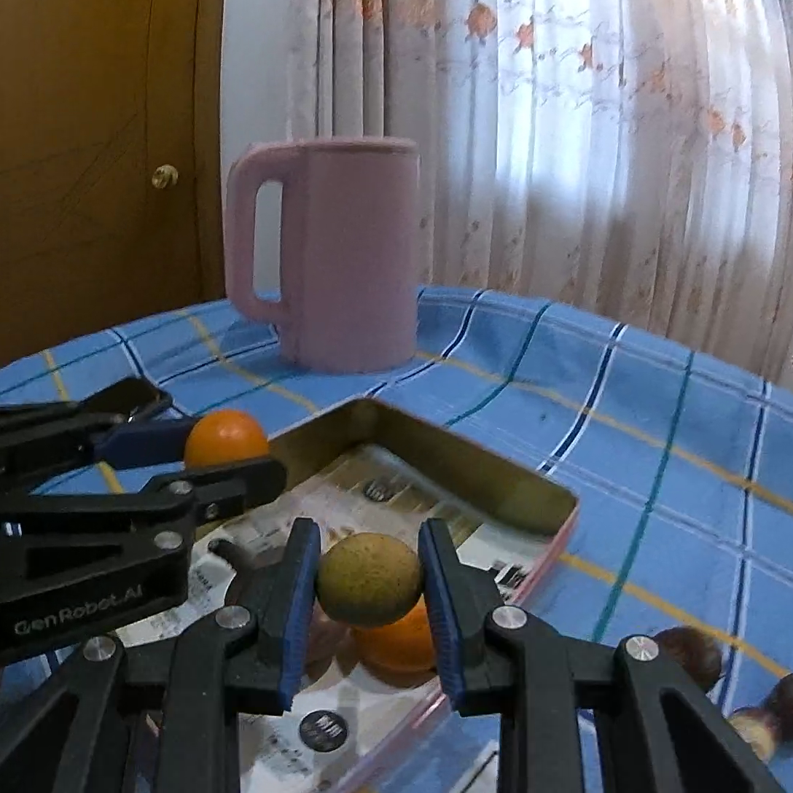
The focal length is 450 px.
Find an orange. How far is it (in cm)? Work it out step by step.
Location: (224, 435)
Edge pixels: (185, 444), (263, 429)
Apparent span = sqrt((263 - 185)**2 + (444 - 429)**2) = 79 px
Real span ~ 3.1 cm
Depth = focal length * real span / apparent span = 450 * 3.1 / 79 = 17.7 cm
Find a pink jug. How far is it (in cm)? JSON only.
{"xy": [345, 310], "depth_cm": 38.9}
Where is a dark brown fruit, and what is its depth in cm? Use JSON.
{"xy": [689, 646], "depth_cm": 12.9}
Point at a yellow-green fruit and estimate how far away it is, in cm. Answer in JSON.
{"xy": [369, 576], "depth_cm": 10.2}
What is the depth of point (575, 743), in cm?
4.4
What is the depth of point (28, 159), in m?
0.668
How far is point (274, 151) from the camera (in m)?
0.316
